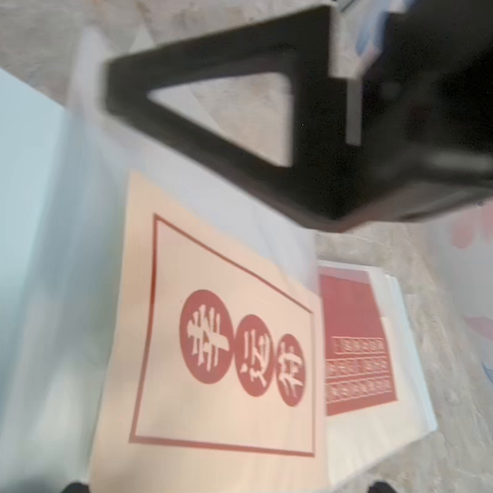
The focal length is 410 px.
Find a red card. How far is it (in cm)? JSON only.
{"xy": [357, 385], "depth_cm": 30.2}
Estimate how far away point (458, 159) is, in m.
0.082
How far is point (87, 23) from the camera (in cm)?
26.1
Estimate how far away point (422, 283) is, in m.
0.478
